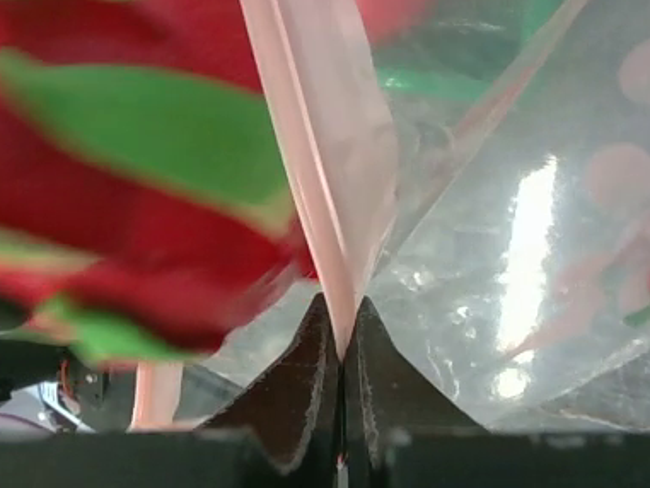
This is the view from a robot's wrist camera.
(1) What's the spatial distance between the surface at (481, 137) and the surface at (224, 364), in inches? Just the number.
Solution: 12.6
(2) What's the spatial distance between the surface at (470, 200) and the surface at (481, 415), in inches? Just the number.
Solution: 5.5
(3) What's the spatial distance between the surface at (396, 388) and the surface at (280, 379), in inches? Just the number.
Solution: 0.7
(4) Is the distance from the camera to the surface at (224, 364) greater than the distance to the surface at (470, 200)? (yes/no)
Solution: Yes
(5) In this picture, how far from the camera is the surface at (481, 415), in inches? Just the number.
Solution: 16.3
